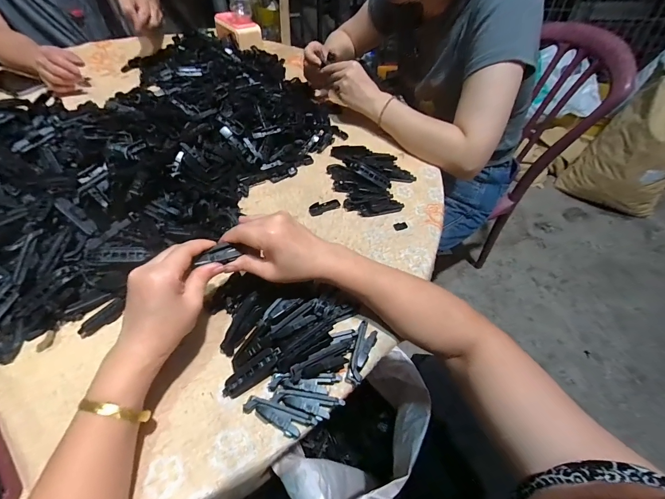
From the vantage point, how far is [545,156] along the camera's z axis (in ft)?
2.131

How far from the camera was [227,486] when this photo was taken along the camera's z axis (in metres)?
0.290

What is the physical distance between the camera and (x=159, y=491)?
0.936 feet

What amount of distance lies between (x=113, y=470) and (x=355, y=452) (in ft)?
2.212

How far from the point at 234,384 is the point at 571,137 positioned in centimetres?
66.9

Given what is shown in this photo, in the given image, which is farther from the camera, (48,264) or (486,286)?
(486,286)

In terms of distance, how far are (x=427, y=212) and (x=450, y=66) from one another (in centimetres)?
28.0

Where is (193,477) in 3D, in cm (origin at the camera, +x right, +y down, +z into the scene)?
(-13.1, 21.6, 29.1)

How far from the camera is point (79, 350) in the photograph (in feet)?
1.172

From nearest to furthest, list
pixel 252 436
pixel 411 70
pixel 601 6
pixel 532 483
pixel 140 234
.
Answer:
pixel 532 483, pixel 252 436, pixel 140 234, pixel 411 70, pixel 601 6

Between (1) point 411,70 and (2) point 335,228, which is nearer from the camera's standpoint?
(2) point 335,228

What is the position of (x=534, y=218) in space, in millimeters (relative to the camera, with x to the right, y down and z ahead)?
(900, -139, 1376)

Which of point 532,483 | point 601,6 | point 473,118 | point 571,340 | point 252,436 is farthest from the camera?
point 571,340

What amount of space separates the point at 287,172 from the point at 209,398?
36.1 cm

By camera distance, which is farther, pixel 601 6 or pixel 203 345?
pixel 601 6

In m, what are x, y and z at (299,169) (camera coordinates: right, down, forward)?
(-0.059, -0.142, 0.547)

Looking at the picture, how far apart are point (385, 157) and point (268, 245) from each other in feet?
1.074

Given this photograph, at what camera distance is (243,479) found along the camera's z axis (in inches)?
11.61

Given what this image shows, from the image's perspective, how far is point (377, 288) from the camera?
13.38 inches

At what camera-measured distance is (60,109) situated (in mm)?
527

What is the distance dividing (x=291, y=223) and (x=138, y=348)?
0.180m

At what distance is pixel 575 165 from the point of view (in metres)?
1.186

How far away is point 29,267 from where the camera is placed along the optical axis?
361mm
